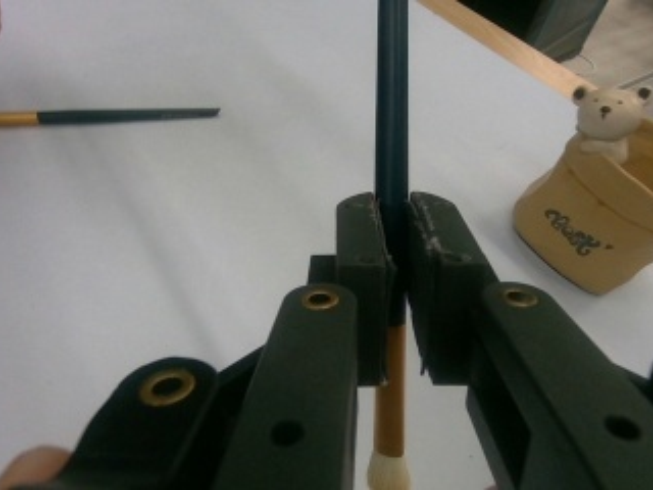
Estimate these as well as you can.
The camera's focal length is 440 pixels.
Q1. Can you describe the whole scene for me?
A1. A dark gripper is working above a white surface, with a slim dark and wooden-toned tool between its jaws. Another slim tool lies off to the left, and a tan container decorated with a little bear stands on the right. A wooden edge and part of the floor show in the top right corner.

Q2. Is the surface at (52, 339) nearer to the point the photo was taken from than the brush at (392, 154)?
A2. No

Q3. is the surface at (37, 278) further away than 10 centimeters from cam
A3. Yes

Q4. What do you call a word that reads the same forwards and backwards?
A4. A palindrome

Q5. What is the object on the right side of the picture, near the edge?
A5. It is a tan pot-like container with a small white bear figure on its rim.

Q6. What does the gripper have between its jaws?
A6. A brush with a dark handle

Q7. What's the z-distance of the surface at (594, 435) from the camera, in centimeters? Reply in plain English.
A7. The surface at (594, 435) lies at roughly 4.7 centimeters from the camera.

